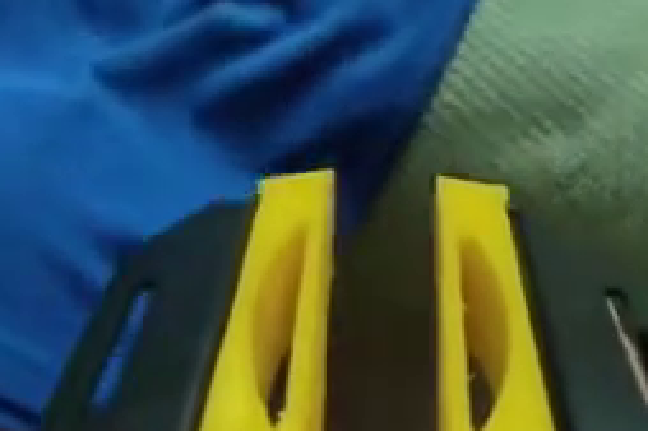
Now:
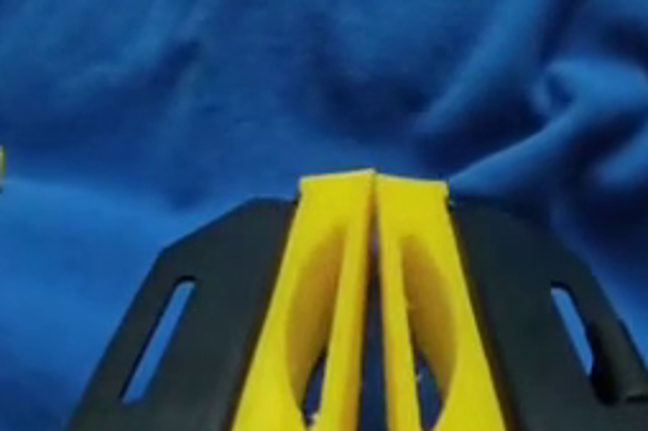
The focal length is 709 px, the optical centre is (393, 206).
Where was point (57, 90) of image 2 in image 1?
out of view
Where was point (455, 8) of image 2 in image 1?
out of view
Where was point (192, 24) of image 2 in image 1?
out of view
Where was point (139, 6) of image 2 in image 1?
out of view
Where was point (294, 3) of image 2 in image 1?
out of view
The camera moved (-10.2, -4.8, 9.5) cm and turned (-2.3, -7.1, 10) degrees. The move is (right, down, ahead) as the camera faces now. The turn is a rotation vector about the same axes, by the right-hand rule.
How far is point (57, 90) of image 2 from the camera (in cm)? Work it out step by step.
Match in image 1: out of view, so can't triangulate
Depth by eye ≈ 23.5 cm
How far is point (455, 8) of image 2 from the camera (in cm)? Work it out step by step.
Match in image 1: out of view, so can't triangulate
Depth by eye ≈ 21.1 cm
